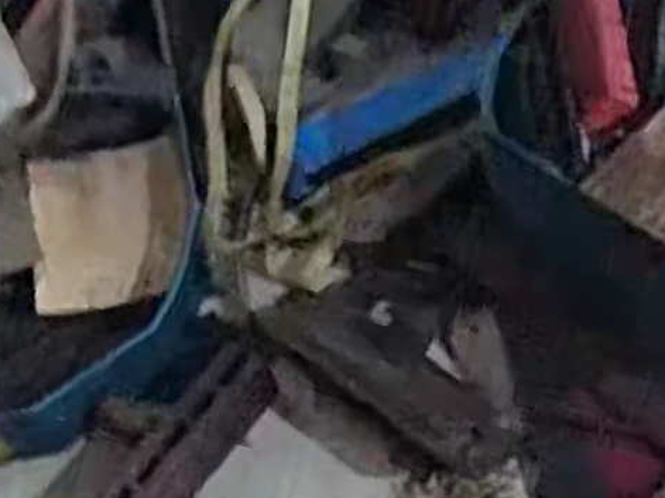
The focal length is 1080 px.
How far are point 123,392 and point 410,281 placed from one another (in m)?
0.205

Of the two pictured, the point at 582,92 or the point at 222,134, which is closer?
the point at 582,92

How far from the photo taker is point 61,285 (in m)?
0.748

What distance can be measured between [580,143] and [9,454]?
40.2cm

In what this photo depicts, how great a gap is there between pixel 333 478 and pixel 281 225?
0.192 meters

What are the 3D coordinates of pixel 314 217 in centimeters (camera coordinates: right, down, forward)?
(-1.2, -2.1, 77.1)

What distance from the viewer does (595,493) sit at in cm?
62.3

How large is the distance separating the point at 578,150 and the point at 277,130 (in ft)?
0.841

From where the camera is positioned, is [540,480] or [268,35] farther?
[268,35]

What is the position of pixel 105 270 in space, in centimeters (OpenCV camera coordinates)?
(-15.3, 1.6, 75.9)

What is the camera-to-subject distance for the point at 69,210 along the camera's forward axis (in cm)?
77.1

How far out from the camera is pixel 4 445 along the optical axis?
0.693 metres

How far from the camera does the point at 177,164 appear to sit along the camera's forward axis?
2.595 feet

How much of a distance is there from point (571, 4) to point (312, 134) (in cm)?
22.2

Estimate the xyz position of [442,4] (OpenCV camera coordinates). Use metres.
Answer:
(0.087, -0.189, 0.852)

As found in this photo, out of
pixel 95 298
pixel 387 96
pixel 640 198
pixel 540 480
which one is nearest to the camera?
pixel 640 198

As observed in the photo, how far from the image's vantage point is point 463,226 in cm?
72.3

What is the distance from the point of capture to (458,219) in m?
0.726

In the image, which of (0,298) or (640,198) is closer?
(640,198)

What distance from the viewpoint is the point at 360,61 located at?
83.0 centimetres

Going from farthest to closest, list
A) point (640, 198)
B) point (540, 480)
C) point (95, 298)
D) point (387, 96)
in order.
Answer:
point (387, 96), point (95, 298), point (540, 480), point (640, 198)

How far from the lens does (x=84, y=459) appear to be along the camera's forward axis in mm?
710

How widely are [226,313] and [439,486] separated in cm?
20.3
